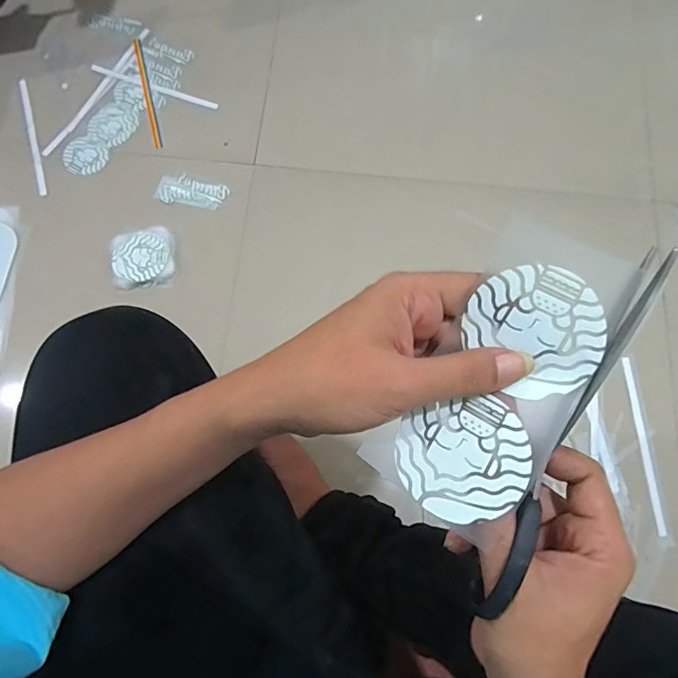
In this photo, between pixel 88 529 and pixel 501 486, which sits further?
pixel 88 529

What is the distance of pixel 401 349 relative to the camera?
0.24 metres

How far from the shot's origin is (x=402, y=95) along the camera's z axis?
757 mm

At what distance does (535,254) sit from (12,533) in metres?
0.60

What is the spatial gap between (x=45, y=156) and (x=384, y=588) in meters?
0.75

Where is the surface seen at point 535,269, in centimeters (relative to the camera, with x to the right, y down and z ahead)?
(9.7, -3.4, 22.9)

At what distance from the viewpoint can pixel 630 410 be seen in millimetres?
615

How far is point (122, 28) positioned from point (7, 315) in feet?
1.67

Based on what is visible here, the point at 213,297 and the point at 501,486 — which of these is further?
the point at 213,297

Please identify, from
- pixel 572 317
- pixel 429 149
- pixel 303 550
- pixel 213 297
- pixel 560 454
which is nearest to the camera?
pixel 572 317

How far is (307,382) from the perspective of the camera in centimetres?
23.0

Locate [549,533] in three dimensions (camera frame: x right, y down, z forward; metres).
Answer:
(0.122, 0.113, 0.272)

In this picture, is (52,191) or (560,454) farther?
(52,191)

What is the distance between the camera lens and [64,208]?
67.5 centimetres

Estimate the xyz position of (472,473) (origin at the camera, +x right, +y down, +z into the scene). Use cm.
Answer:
(6.8, 6.9, 24.0)

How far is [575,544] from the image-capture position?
0.833ft

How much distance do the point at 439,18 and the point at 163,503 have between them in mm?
878

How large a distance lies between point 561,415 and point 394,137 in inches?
24.71

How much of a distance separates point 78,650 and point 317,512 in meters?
0.25

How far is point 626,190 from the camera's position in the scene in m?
0.69

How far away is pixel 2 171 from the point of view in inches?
29.23

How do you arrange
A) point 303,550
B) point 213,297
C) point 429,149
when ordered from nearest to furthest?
1. point 303,550
2. point 213,297
3. point 429,149

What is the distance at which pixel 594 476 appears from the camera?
258 millimetres
